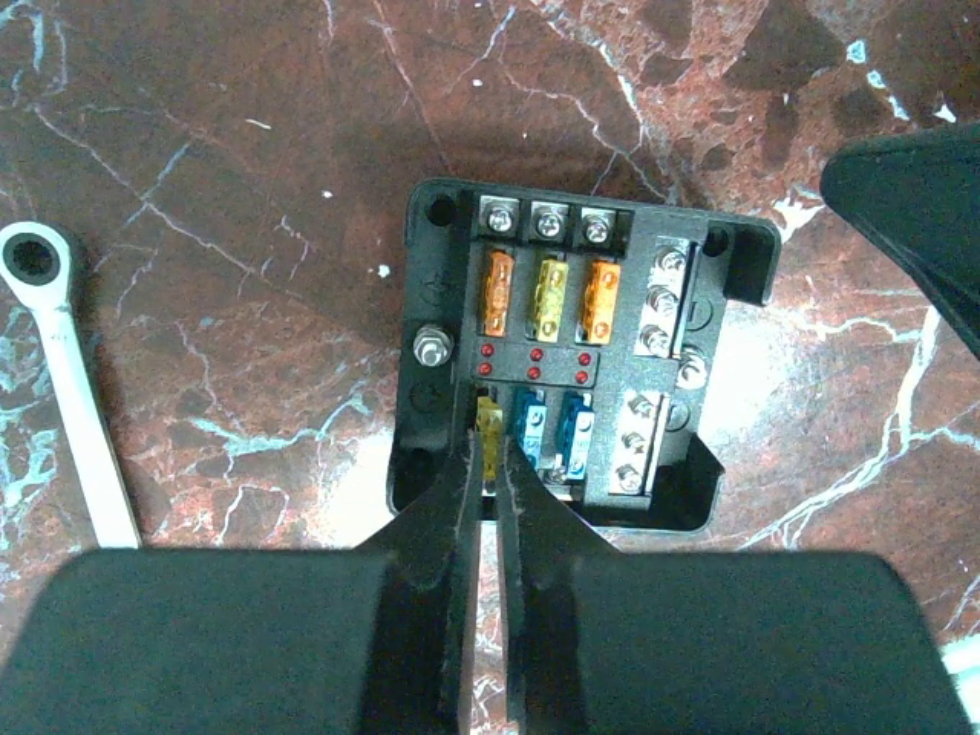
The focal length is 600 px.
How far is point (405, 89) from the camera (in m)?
0.152
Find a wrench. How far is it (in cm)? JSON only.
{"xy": [35, 268], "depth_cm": 15.6}
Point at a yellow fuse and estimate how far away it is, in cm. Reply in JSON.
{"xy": [548, 297], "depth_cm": 14.0}
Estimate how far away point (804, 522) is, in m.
0.202
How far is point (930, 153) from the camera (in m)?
0.110
